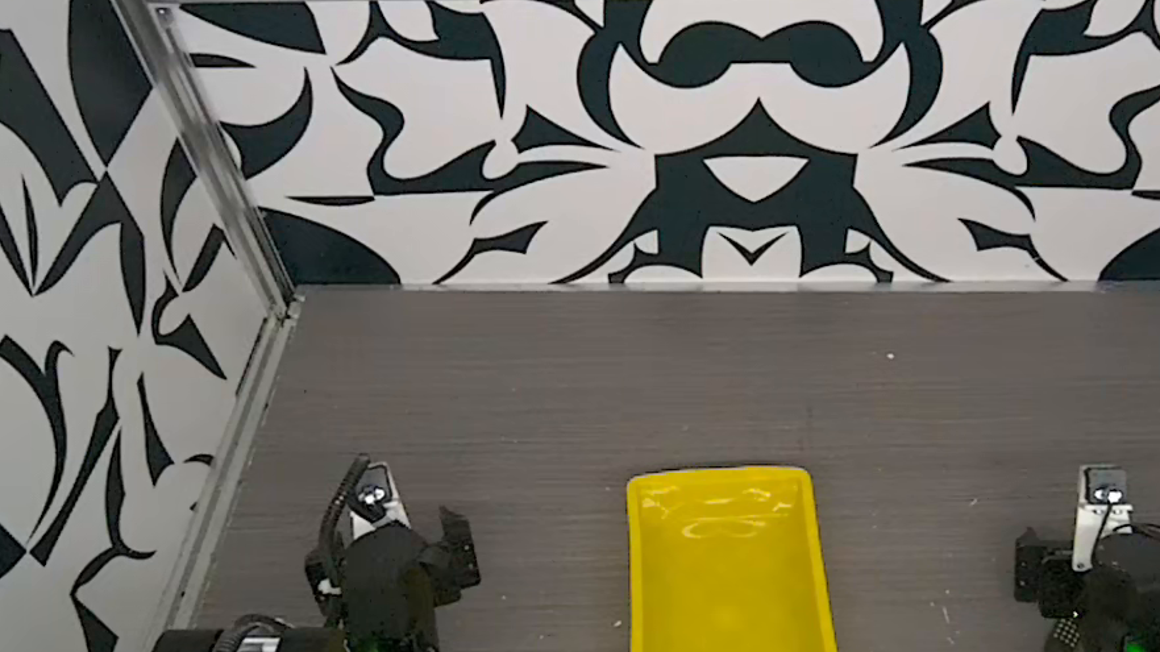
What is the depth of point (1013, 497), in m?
1.049
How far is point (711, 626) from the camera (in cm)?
96.0
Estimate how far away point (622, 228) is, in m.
1.222
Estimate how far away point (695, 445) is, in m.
1.099
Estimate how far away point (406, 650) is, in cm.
74.4
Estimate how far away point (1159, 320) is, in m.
1.232
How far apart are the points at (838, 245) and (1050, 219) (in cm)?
25.7
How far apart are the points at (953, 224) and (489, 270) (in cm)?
58.1
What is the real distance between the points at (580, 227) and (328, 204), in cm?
29.3
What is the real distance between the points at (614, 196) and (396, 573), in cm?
59.1
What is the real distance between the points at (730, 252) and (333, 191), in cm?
47.7
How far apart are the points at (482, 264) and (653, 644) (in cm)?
56.0
